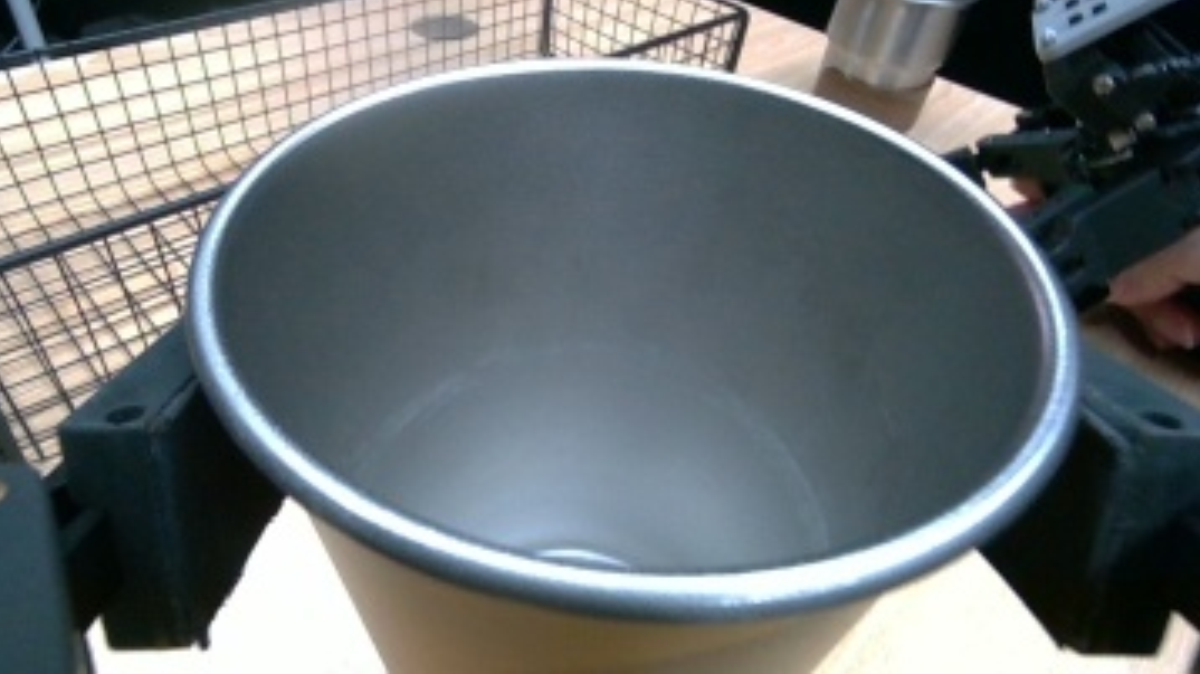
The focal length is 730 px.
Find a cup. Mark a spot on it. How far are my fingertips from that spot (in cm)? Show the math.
Where the fingertips would meet: at (585, 320), depth ≈ 11.4 cm
Cup: at (618, 373), depth ≈ 12.9 cm
Ahead = object depth - fingertip depth = 12.9 - 11.4 = 1.5 cm
Right of the fingertips ≈ 0.7 cm
Down from the fingertips ≈ 1.0 cm
Total distance = √(ahead² + right² + down²) = √(1.5² + 0.7² + 1.0²) = 1.9 cm
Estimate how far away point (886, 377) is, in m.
0.084
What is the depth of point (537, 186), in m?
0.102
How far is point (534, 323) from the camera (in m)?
0.122
